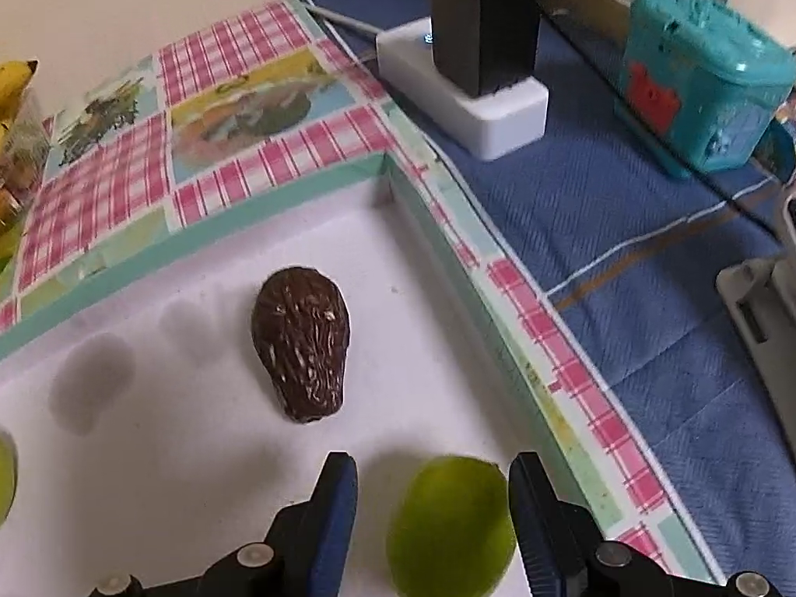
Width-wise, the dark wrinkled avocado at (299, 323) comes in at 34 millimetres.
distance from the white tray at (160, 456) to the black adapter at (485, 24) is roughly 231 millimetres
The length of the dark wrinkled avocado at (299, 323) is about 55 millimetres.
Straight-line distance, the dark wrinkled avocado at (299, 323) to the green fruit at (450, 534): 86 millimetres.
